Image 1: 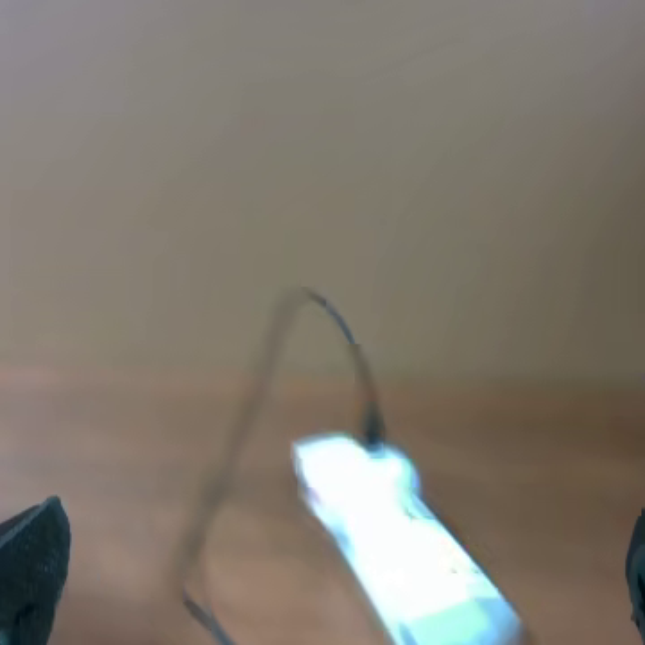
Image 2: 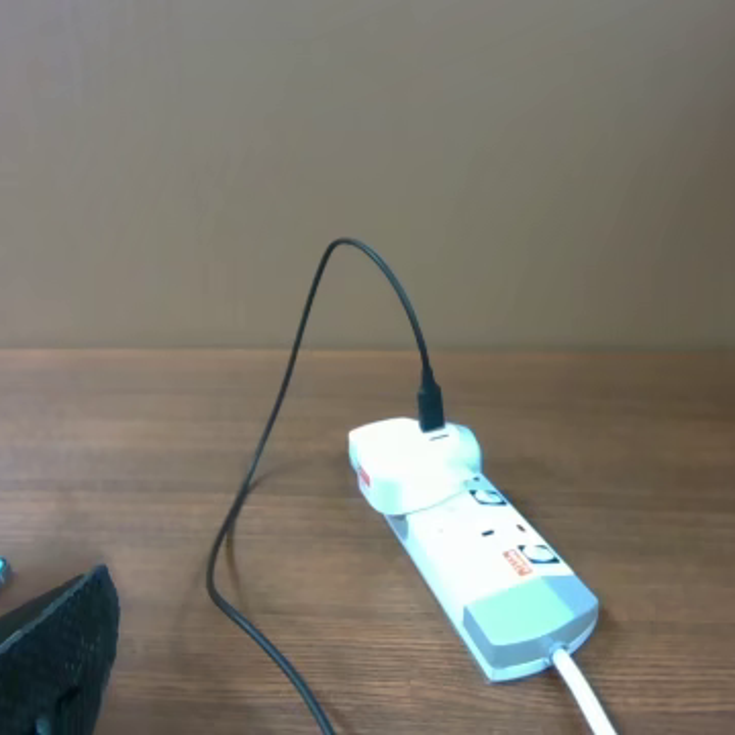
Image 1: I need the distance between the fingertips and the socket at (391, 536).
~11.6 in
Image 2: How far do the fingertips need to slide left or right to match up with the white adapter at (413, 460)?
left by 0.6 in
